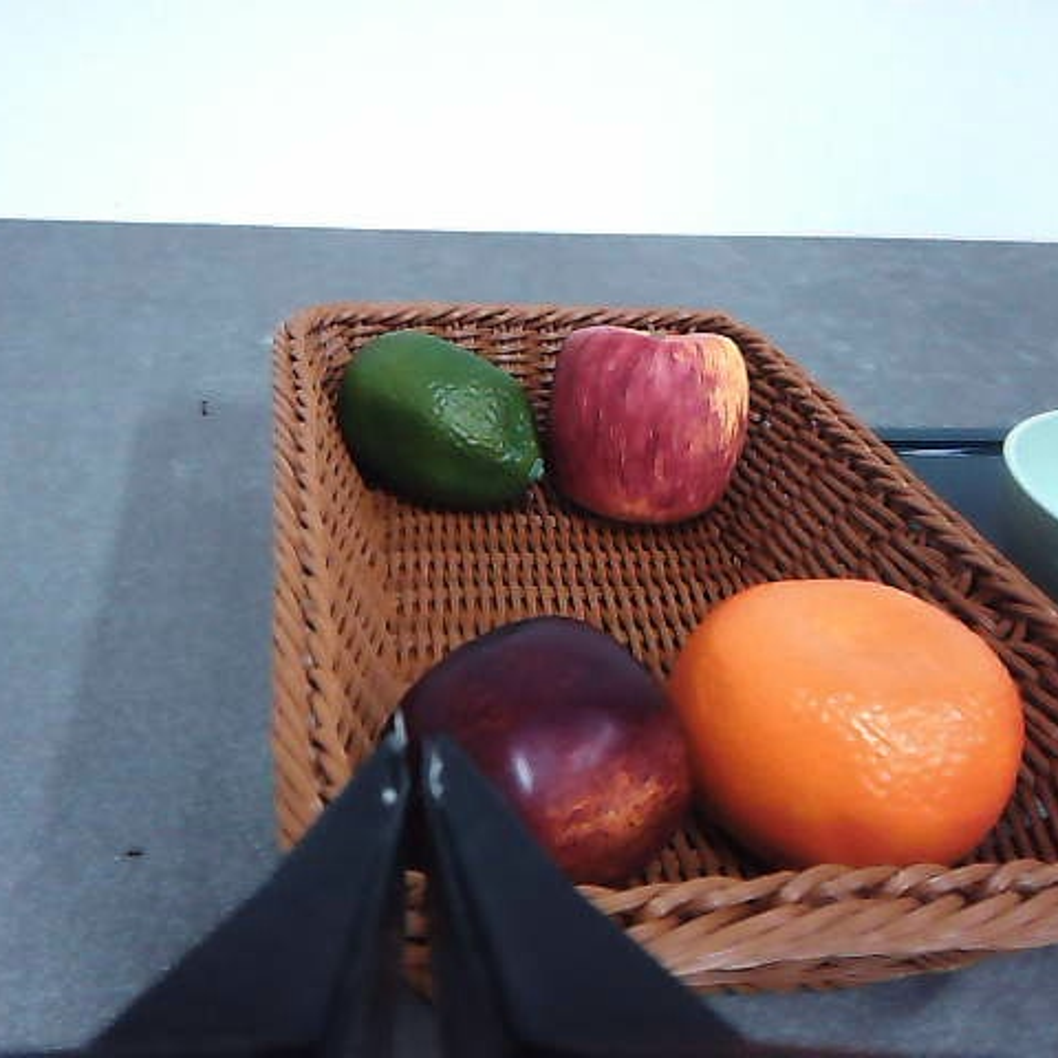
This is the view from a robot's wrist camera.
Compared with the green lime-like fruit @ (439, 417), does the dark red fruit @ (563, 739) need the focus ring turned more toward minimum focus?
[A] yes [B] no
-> [A]
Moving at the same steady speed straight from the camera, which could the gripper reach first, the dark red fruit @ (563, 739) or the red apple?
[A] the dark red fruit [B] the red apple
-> [A]
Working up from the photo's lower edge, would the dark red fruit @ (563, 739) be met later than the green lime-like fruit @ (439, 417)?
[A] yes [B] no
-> [B]
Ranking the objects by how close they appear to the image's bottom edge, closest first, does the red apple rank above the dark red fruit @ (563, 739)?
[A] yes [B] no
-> [B]
